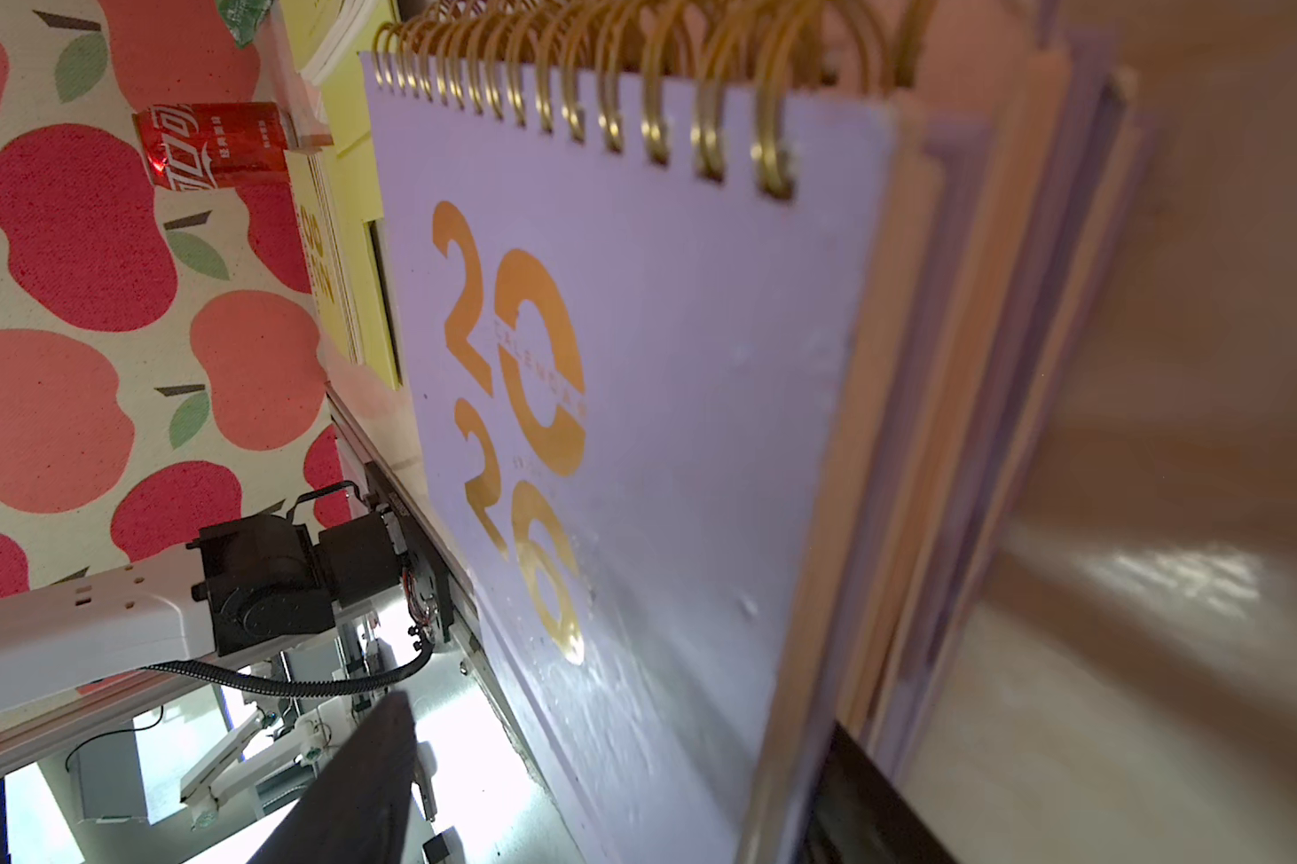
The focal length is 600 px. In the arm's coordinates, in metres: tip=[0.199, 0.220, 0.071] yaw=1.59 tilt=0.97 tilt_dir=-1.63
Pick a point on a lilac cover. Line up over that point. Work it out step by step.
Lilac cover: at (708, 281)
Where the gripper would land: (840, 573)
Error right in the image: about 0.010 m (measured in the arm's xy plane; from this camera angle, the point appears left of the landing spot)
Error up in the image: about 0.068 m
Image right, in the arm's axes = (cos(yaw), sin(yaw)) = (cos(1.59), sin(1.59)) = (-0.019, 1.000)
Image up, in the arm's axes = (-sin(yaw), cos(yaw)) = (-1.000, -0.019)
Move = error right * image right + error up * image up = 0.010 * (-0.019, 1.000) + 0.068 * (-1.000, -0.019) = (-0.068, 0.009) m
Target = tip + move = (0.199, 0.220) + (-0.068, 0.009) = (0.131, 0.229) m
Length of the move = sqrt((-0.068)^2 + 0.009^2) = 0.069 m
Lined up already (within 0.02 m)? 0.069 >= 0.02, so no
